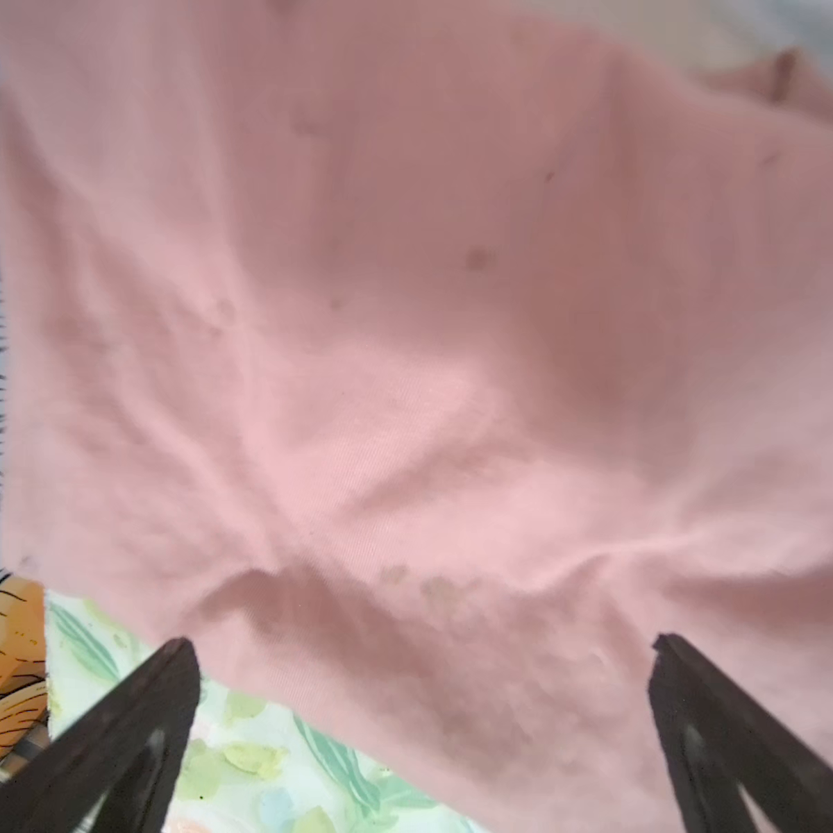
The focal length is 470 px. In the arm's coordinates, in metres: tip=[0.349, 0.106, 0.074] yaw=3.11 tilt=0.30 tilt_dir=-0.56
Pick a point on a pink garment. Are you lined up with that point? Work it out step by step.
Pink garment: at (515, 354)
Where the gripper would land: (457, 558)
Offset right in the picture: about 0.013 m
Offset up in the picture: about 0.054 m
Picture right, in the arm's axes = (cos(yaw), sin(yaw)) = (cos(3.11), sin(3.11)) = (-1.000, 0.032)
Picture up, in the arm's axes = (-sin(yaw), cos(yaw)) = (-0.032, -1.000)
Move = offset right * picture right + offset up * picture up = 0.013 * (-1.000, 0.032) + 0.054 * (-0.032, -1.000) = (-0.015, -0.054) m
New position = tip + move = (0.349, 0.106) + (-0.015, -0.054) = (0.334, 0.052) m
Distance to move = sqrt((-0.015)^2 + (-0.054)^2) = 0.056 m
Lined up (within 0.02 m)? 0.056 >= 0.02, so no
